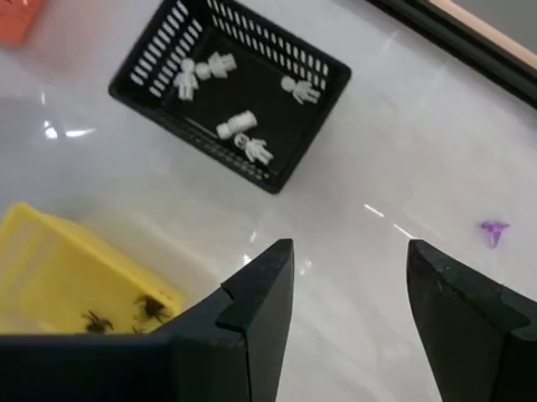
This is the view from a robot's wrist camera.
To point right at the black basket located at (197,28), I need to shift 12.0cm to the left and 8.5cm up.
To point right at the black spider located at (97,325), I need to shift 20.9cm to the left and 15.9cm down.
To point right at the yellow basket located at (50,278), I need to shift 25.2cm to the left and 12.2cm down.
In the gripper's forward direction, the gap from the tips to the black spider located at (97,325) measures 16.2cm.
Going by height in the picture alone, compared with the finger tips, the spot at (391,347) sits lower.
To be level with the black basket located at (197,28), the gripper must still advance 25.2cm.
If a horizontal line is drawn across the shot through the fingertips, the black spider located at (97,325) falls below it.
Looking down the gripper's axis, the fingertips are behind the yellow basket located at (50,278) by 17.9cm.
